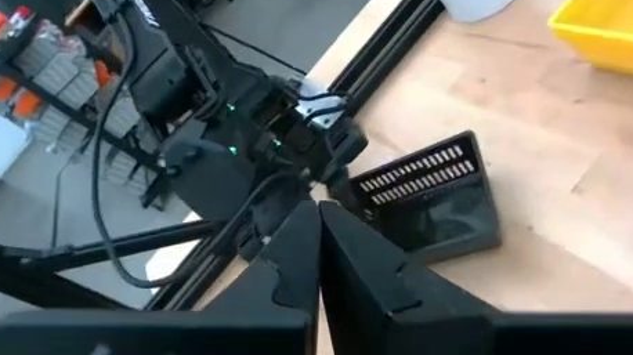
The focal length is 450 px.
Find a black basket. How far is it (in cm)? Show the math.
Position in the image: (426, 194)
Opposite edges: (410, 155), (452, 257)
Size in pixels = √((452 − 410)² + (257 − 155)²) = 110 px
Real size ≈ 10.7 cm
Depth = focal length × real size / size in pixels = 450 × 10.7 / 110 = 43.8 cm
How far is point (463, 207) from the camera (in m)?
0.445
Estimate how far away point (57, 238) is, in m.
3.633
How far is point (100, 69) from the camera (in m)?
3.080
